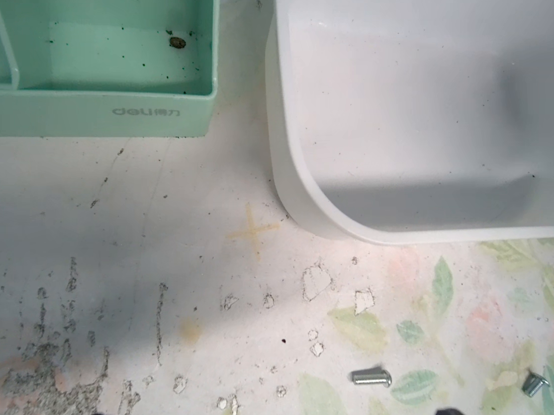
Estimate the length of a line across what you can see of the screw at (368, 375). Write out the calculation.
Physical span ≈ 2.7 cm
Endpoints: (350, 374), (391, 377)
Span in pixels = sqrt((391 - 350)^2 + (377 - 374)^2) = 41 px
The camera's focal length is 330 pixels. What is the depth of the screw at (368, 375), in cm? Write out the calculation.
Distance from the camera = focal length * physical span / span in pixels = 330 * 2.7 / 41 = 21.7 cm
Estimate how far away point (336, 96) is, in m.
0.228
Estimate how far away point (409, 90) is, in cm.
24.6
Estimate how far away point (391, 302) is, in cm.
22.3
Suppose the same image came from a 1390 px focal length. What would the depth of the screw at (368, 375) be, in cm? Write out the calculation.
Distance from the camera = focal length * physical span / span in pixels = 1390 * 2.7 / 41 = 91.5 cm
